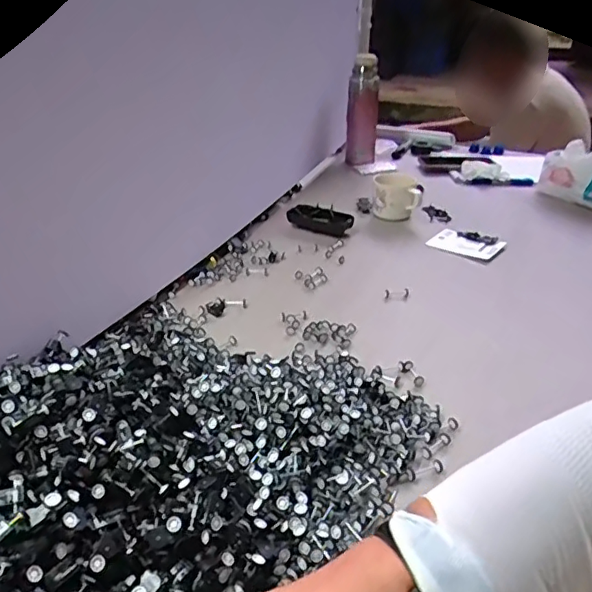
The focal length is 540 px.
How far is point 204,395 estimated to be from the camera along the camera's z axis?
48.0 cm

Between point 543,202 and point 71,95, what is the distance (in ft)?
3.248

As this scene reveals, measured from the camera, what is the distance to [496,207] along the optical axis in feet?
3.417

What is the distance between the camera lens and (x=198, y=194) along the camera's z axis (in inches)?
48.58

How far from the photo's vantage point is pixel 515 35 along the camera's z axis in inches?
46.79

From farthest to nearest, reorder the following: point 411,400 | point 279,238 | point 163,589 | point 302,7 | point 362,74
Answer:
point 362,74 > point 302,7 > point 279,238 > point 411,400 > point 163,589

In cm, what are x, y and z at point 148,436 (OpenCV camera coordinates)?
(-11.6, 11.1, 42.9)

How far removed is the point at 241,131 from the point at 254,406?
794 millimetres

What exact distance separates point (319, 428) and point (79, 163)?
1.026 m

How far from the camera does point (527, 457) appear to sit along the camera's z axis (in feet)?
0.932

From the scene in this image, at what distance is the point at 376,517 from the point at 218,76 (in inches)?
36.61

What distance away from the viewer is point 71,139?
47.82 inches

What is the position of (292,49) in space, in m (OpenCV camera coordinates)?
(-0.006, -0.452, 0.997)

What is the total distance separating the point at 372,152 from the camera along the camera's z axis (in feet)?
3.736

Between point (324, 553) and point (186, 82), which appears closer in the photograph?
point (324, 553)

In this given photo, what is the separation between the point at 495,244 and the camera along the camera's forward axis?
0.804 meters

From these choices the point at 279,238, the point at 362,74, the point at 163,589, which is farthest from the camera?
the point at 362,74

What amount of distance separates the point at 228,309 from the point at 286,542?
0.342 metres

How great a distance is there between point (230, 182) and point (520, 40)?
2.295ft

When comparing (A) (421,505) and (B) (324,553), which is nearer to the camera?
(A) (421,505)

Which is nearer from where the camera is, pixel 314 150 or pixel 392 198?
pixel 392 198

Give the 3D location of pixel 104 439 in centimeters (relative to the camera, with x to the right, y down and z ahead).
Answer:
(-14.6, 11.0, 41.5)

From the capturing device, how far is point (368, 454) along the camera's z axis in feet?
1.512
